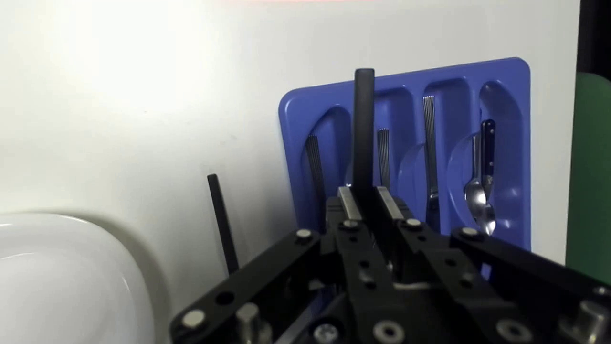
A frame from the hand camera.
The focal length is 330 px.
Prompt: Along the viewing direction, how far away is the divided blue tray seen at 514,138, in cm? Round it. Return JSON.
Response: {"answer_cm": 41}

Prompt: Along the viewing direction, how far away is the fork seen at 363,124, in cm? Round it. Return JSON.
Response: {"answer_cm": 16}

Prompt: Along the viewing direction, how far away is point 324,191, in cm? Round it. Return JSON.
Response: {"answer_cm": 36}

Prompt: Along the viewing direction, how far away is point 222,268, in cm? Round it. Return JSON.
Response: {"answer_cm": 35}

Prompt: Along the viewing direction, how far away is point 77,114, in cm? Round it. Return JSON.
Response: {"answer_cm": 30}

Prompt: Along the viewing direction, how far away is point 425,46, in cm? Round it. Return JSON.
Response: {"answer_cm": 37}

